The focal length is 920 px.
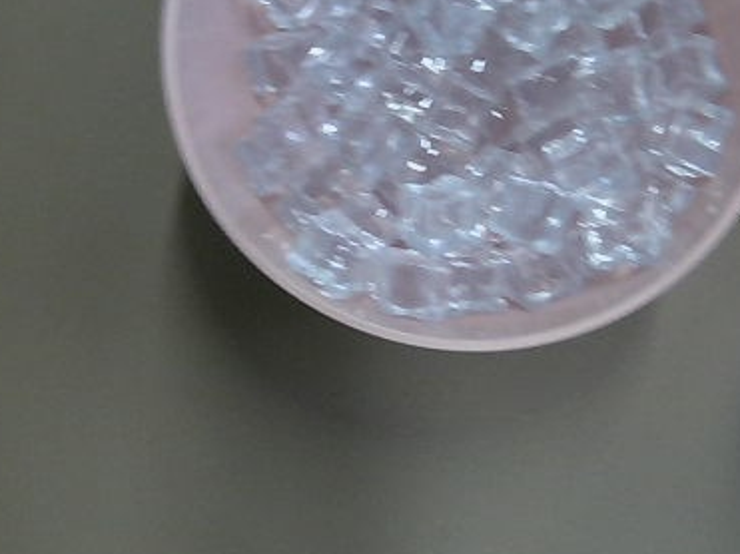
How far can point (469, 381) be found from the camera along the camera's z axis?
15.07 inches

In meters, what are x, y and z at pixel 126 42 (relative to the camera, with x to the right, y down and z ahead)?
(-0.102, -0.099, 0.394)

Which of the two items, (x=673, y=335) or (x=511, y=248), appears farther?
(x=673, y=335)

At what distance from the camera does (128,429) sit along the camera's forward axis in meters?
0.39

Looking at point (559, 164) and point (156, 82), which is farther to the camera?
point (156, 82)

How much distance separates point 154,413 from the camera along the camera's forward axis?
0.39 metres

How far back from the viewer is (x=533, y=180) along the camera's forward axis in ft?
1.07

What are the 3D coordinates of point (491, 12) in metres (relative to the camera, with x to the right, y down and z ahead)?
(0.044, -0.097, 0.334)

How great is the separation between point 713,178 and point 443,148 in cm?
9.6

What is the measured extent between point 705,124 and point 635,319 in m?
0.10

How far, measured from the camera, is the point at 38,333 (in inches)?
15.44

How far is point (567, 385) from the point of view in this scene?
14.97 inches

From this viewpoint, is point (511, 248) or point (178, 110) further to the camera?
point (511, 248)

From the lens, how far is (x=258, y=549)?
385mm

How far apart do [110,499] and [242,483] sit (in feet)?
0.18

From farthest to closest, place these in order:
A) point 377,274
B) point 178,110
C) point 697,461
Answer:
1. point 697,461
2. point 377,274
3. point 178,110

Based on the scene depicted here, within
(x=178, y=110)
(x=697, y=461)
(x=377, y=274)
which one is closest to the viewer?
(x=178, y=110)

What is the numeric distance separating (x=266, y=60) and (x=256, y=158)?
0.129 feet

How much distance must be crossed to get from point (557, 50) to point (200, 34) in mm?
127

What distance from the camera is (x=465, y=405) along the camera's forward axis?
0.38 metres

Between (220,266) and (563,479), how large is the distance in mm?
168

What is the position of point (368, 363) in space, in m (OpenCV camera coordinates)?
(-0.001, 0.036, 0.385)

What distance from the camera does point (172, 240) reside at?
39.1 cm
